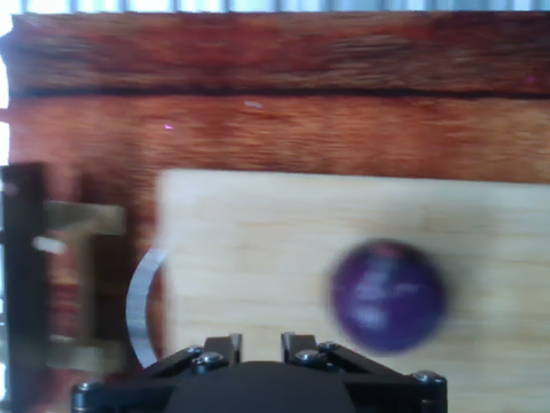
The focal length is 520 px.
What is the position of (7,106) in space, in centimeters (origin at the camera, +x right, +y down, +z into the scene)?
(-21.3, -8.0, 41.1)

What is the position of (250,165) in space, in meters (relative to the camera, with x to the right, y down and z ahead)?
(-0.020, -0.032, 0.412)

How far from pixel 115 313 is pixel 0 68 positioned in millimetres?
216

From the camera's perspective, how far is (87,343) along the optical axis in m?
0.420

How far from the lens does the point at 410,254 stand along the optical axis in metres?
0.341

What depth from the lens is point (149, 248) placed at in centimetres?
42.0

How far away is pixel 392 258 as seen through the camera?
335 mm

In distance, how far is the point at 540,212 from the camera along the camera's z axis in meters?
0.393

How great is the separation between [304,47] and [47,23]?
20.1cm

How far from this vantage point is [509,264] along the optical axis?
0.398 m

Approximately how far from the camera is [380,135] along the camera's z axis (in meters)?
0.407

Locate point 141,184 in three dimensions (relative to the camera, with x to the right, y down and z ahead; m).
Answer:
(-0.107, -0.018, 0.415)

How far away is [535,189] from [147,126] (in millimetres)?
302

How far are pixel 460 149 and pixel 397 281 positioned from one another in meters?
0.136

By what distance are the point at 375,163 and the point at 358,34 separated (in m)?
0.100

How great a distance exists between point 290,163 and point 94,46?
7.03 inches

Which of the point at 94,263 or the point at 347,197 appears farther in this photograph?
the point at 94,263

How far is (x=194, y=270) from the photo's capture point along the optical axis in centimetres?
40.5

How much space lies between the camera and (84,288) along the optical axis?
0.425m
